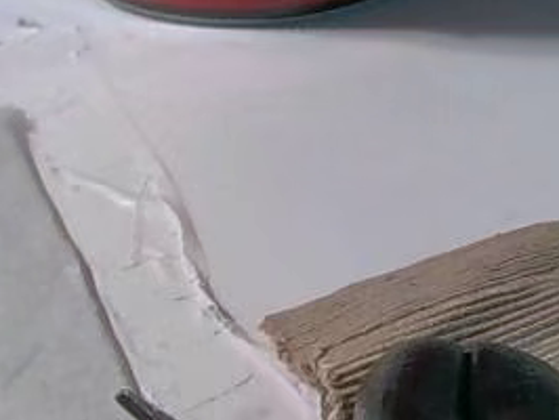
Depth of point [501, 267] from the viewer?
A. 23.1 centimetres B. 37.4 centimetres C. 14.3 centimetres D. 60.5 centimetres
C

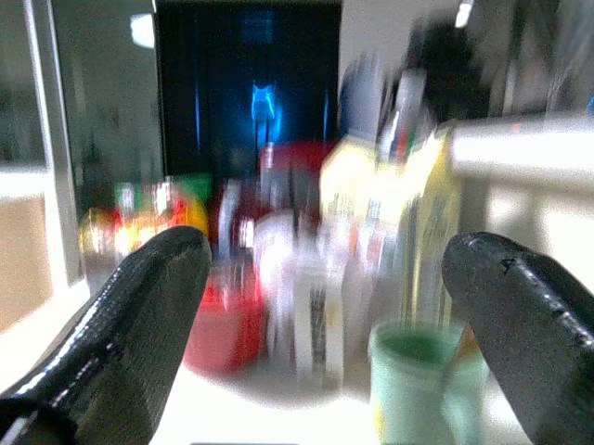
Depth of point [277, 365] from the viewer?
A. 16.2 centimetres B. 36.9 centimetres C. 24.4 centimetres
B

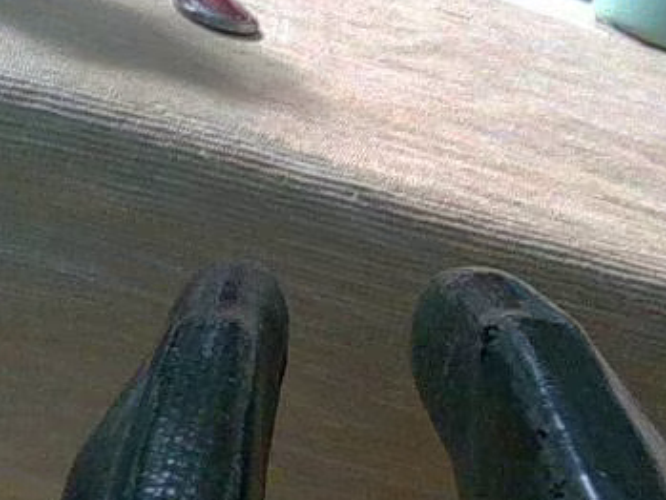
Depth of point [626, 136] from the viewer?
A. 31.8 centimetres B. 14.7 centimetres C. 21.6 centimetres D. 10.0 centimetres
C

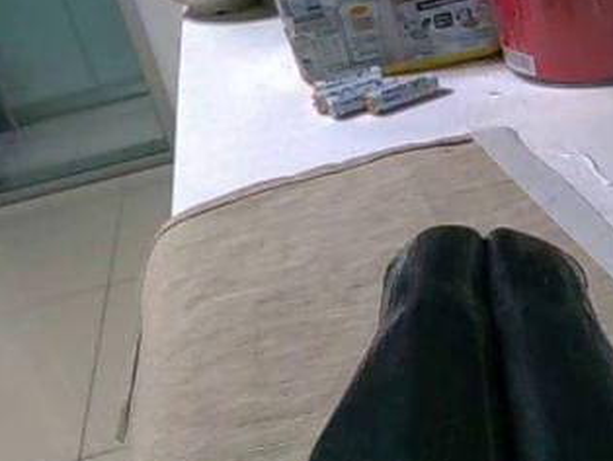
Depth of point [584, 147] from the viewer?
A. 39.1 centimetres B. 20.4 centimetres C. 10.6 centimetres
A

